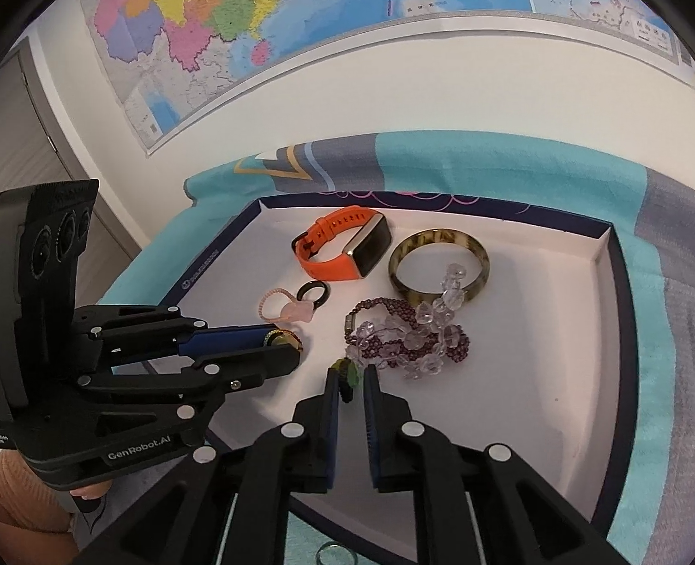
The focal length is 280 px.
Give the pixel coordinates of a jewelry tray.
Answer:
(616, 273)

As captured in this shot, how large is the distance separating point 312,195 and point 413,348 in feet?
0.520

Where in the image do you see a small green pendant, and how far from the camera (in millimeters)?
[348, 377], 121 millimeters

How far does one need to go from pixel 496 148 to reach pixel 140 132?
0.719 meters

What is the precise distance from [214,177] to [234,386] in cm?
42.2

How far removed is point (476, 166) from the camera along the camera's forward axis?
209 millimetres

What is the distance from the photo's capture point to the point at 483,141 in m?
0.197

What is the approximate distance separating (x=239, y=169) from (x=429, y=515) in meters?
0.435

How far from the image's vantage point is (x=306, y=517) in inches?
2.87

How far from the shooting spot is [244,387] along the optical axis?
117 millimetres

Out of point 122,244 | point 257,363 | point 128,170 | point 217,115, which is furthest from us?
point 122,244

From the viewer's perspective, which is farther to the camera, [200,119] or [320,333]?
[200,119]

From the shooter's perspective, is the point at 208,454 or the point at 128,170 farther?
the point at 128,170

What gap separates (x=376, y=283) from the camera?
0.572ft

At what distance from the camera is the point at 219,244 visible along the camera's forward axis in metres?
0.240

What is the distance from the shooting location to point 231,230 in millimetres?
249

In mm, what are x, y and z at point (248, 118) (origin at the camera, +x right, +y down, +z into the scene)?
(-133, -226, 322)

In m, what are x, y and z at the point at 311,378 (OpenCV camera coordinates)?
(-0.019, 0.051, 0.143)

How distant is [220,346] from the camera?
138mm

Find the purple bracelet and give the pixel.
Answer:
[392,343]
